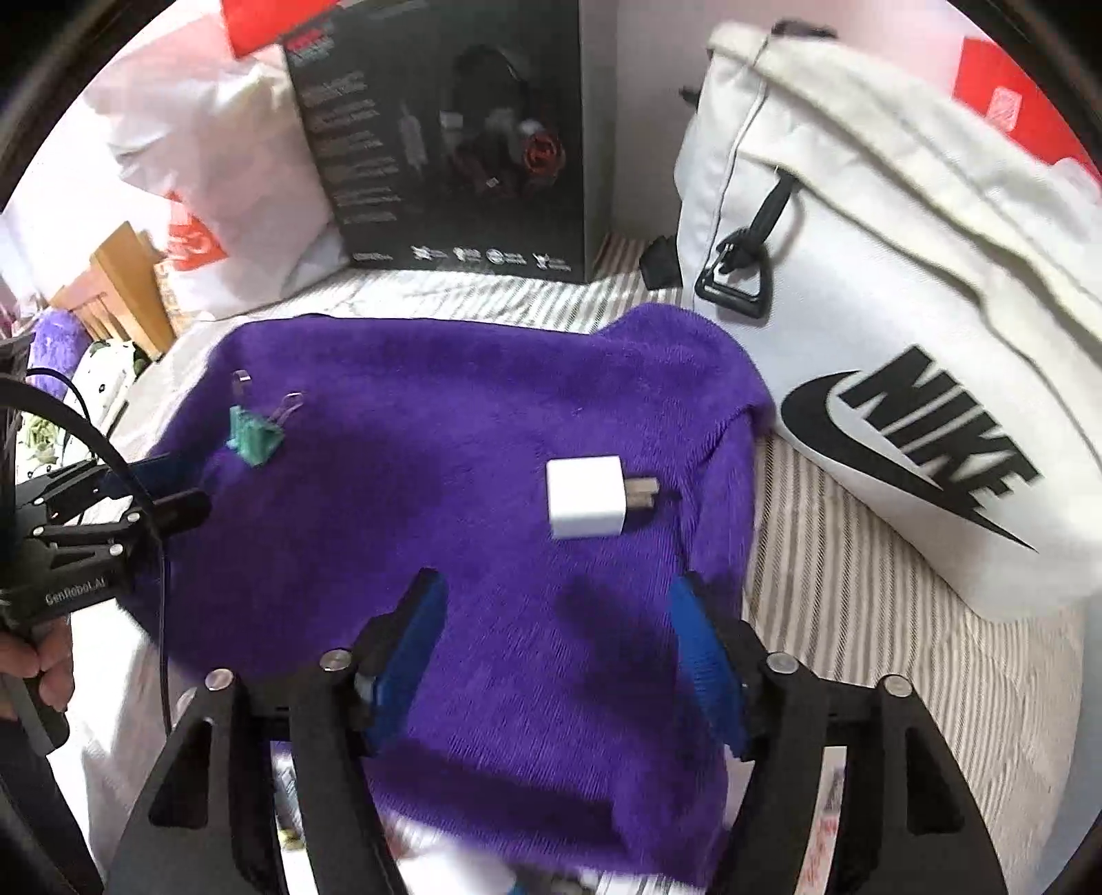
On screen, is the white charger plug located at 591,498 positioned down or up compared with the white Nike bag located at 859,352?
Answer:
Down.
Getting the white Nike bag located at 859,352 to the white charger plug located at 591,498 means moving it which way on screen, right or left?
Answer:
Left.
Would a finger opening of 2 cm be too small for the white charger plug located at 591,498? (yes/no)
Answer:
Yes.
